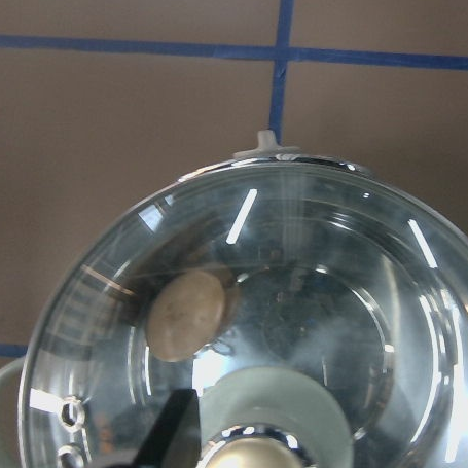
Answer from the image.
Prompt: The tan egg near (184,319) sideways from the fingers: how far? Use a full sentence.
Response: Seen from the wrist camera, the tan egg near (184,319) is offset from the fingertips by 3.2 inches left.

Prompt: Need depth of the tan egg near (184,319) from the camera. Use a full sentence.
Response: The z-distance from the camera to the tan egg near (184,319) is 10.8 inches.

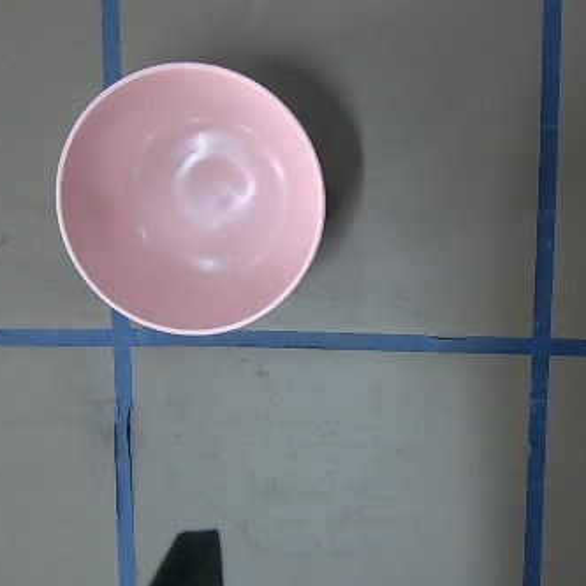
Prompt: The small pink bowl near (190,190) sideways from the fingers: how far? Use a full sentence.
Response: Seen from the wrist camera, the small pink bowl is offset from the fingertips by 5.1 inches left.

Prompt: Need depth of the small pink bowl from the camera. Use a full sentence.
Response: The z-distance from the camera to the small pink bowl is 17.7 inches.

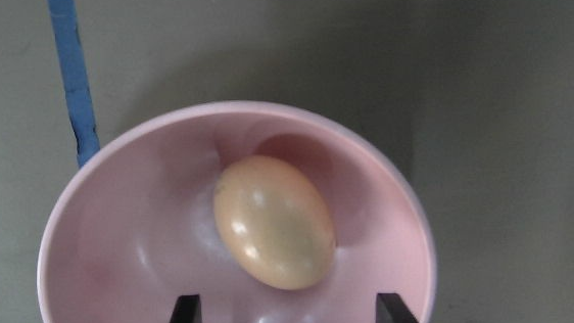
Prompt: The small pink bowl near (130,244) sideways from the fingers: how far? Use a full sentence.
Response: Seen from the wrist camera, the small pink bowl is offset from the fingertips by 2.4 inches left.

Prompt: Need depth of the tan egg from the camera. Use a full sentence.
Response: The z-distance from the camera to the tan egg is 6.9 inches.

